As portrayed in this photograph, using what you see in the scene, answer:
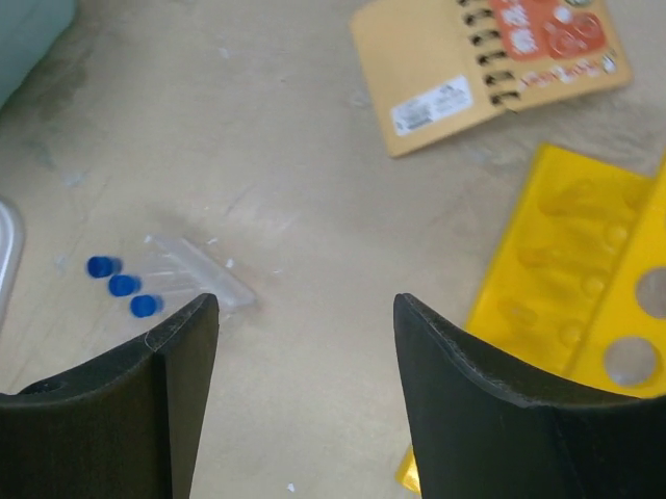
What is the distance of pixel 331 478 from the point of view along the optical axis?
0.307 metres

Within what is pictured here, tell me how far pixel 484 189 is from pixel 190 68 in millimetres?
232

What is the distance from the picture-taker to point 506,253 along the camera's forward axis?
0.910 feet

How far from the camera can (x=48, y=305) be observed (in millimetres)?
358

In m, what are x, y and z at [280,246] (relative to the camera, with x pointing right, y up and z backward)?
(-0.038, 0.002, -0.320)

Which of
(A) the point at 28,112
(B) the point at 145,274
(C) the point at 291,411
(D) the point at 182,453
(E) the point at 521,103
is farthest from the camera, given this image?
(A) the point at 28,112

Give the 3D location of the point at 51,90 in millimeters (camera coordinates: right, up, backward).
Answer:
(-235, 132, -364)

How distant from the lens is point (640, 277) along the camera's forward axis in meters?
0.193

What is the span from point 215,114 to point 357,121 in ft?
0.350

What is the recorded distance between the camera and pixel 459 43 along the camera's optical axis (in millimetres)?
275

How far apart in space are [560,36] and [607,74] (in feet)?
0.114

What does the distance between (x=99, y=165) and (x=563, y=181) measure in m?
0.333

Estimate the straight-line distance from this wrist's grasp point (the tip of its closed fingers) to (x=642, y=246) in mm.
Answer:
146

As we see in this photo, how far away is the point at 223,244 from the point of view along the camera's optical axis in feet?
1.078

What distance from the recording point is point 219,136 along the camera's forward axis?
1.090 ft

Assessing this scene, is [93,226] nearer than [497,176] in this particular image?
No

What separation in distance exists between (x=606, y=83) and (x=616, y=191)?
0.207ft

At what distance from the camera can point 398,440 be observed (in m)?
0.300

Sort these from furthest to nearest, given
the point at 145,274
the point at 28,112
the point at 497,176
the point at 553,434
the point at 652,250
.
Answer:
1. the point at 28,112
2. the point at 145,274
3. the point at 497,176
4. the point at 652,250
5. the point at 553,434

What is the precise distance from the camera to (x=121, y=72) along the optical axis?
1.151 feet

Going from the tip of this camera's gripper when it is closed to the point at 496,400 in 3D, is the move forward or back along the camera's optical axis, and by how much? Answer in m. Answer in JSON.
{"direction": "back", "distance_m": 0.081}

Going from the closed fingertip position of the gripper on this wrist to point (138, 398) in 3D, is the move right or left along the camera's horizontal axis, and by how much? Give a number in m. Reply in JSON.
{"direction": "left", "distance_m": 0.025}

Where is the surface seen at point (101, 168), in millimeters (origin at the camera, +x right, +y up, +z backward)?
(-185, 65, -352)

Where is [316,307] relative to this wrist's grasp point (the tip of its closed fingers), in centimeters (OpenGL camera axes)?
(-0.2, -2.2, -16.4)

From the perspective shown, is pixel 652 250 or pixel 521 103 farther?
pixel 521 103

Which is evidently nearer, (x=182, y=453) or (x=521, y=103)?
(x=182, y=453)

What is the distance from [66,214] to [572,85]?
0.373 meters
